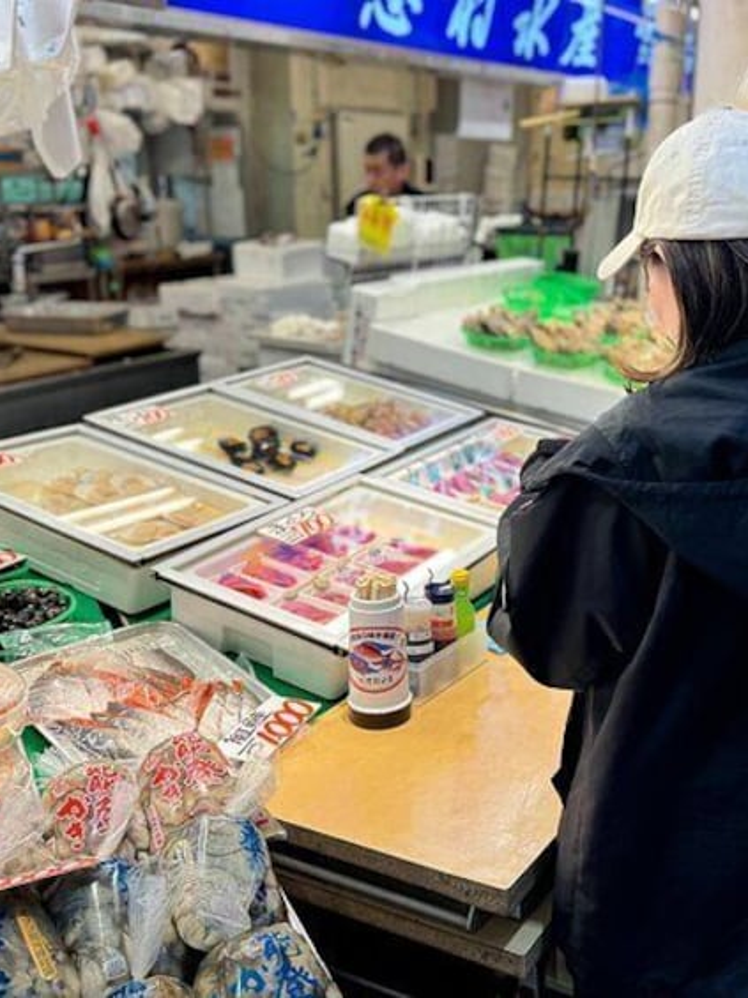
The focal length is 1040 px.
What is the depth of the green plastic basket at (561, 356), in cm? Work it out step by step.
Edges: (530, 349), (600, 356)
True span ≈ 25.3 cm
Apparent span = √((600 - 530)² + (356 - 349)²) = 70 px
Depth = focal length × true span / apparent span = 1040 × 25.3 / 70 = 375.9 cm
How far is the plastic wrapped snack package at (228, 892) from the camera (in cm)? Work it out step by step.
Edges: (208, 815), (208, 951)
True span ≈ 19.3 cm
Apparent span = 951 - 815 = 136 px
Depth = focal length × true span / apparent span = 1040 × 19.3 / 136 = 147.6 cm
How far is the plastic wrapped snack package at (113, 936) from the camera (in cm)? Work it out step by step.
Edges: (97, 865), (142, 979)
True span ≈ 16.2 cm
Apparent span = √((142 - 97)² + (979 - 865)²) = 123 px
Depth = focal length × true span / apparent span = 1040 × 16.2 / 123 = 137.0 cm
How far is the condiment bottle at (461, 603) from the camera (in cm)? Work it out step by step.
Edges: (460, 569), (466, 635)
True span ≈ 15.0 cm
Apparent span = √((466 - 460)² + (635 - 569)²) = 66 px
Depth = focal length × true span / apparent span = 1040 × 15.0 / 66 = 236.4 cm
